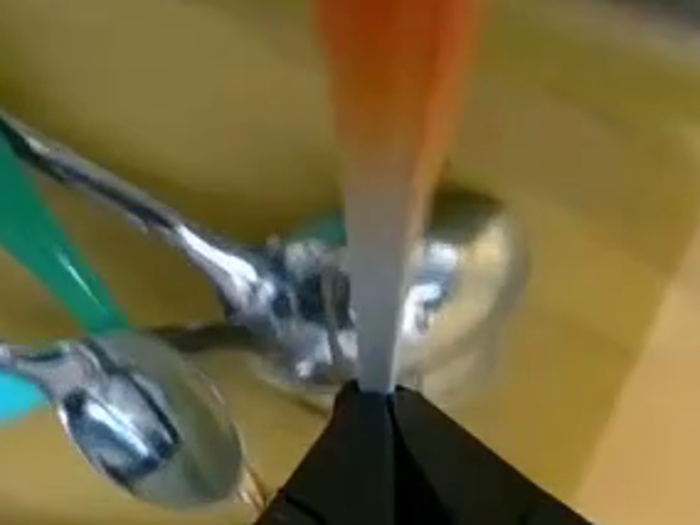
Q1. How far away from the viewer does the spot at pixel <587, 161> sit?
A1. about 0.166 m

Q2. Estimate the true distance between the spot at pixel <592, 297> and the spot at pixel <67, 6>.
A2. about 0.121 m

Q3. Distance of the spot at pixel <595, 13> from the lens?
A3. about 0.156 m

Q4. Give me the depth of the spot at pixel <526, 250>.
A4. about 0.168 m

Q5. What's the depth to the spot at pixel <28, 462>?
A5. about 0.170 m

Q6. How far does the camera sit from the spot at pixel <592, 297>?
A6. about 0.175 m

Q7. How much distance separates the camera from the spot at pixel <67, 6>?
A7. about 0.141 m

